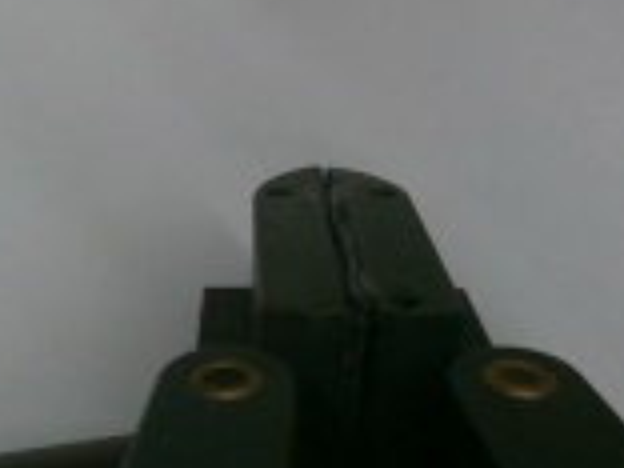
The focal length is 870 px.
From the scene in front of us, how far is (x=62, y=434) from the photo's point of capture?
107 millimetres

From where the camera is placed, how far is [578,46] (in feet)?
0.471

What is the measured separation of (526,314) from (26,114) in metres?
0.076

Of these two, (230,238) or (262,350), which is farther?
(230,238)

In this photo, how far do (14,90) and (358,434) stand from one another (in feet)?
0.240

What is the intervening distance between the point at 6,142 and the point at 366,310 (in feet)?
0.213

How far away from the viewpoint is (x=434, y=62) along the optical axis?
0.448ft

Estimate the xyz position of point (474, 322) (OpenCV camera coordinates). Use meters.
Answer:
(0.014, 0.008, 0.080)

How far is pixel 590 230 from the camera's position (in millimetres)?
134

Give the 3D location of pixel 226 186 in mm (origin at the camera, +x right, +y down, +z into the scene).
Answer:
(-12, -7, 122)

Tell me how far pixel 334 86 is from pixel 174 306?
4.2 cm

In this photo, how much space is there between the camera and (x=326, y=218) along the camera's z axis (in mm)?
88

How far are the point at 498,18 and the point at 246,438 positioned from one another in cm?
10.0

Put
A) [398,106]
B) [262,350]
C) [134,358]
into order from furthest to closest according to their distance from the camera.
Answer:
1. [398,106]
2. [134,358]
3. [262,350]

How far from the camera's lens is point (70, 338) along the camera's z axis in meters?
0.111

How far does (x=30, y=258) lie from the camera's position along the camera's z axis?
0.370 ft

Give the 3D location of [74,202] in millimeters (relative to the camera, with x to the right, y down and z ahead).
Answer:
(-33, -4, 116)

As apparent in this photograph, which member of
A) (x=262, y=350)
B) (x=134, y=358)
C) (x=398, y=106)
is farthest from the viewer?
(x=398, y=106)

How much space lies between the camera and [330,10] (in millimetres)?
135

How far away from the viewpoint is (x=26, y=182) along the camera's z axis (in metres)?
0.116

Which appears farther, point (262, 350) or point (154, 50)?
point (154, 50)

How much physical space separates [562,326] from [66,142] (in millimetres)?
75

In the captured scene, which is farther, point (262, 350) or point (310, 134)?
point (310, 134)
